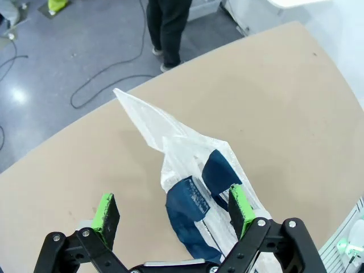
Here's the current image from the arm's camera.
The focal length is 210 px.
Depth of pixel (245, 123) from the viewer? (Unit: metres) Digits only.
0.446
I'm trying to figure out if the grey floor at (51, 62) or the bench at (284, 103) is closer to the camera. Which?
bench
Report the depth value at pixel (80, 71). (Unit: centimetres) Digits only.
138.8
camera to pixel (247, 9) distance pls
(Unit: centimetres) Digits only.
149.6
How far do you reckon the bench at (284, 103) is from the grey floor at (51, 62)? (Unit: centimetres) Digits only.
171.1
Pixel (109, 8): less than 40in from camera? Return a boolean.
false
